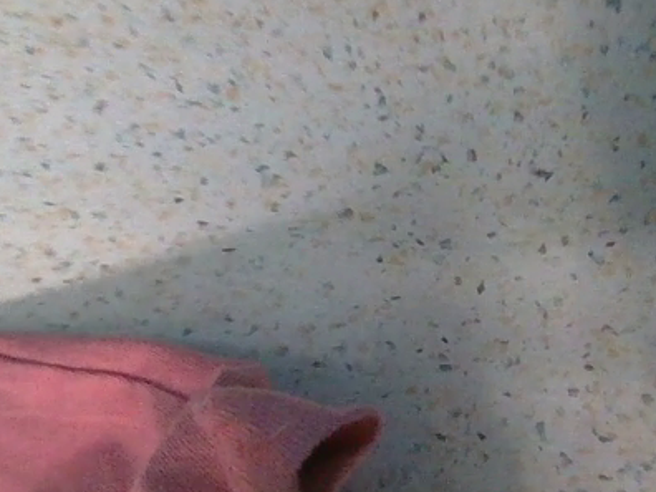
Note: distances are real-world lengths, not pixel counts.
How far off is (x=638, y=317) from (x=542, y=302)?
0.073 feet

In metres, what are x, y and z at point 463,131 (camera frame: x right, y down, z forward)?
(0.034, -0.029, 0.174)

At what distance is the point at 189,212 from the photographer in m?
0.18

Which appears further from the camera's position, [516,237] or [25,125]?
[25,125]

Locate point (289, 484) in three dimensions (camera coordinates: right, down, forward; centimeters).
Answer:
(-0.5, 3.2, 8.4)

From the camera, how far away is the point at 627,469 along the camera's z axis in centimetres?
15.6

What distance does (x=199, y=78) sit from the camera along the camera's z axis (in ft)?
0.61

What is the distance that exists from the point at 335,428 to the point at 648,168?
116 mm

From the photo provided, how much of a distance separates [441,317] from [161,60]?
0.11 m

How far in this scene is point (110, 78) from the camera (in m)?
0.19

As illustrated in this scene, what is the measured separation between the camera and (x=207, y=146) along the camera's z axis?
183 mm

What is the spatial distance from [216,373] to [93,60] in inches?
3.98

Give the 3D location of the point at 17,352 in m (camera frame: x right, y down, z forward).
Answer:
(-0.090, 0.030, 0.178)

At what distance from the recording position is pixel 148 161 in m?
0.18

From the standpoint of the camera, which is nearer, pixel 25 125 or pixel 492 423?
pixel 492 423

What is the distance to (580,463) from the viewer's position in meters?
0.16

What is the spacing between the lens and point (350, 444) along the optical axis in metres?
0.10

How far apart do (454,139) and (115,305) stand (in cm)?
10.3

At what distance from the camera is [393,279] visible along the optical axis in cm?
17.0

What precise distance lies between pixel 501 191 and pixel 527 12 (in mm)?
47
